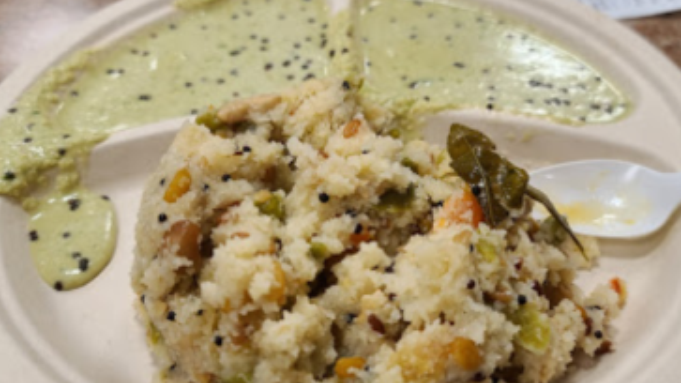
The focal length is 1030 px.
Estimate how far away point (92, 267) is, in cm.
31.4
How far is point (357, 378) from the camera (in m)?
0.261
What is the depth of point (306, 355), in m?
0.264
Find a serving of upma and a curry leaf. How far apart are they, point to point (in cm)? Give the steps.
Serving of upma: pixel (353, 282), depth ≈ 27.1 cm
Curry leaf: pixel (496, 179), depth ≈ 29.3 cm
Gap across the image ≈ 4.8 cm
Depth gap = 29.3 - 27.1 = 2.2 cm
Distance = √(gap across the image² + depth gap²) = √(4.8² + 2.2²) = 5.3 cm
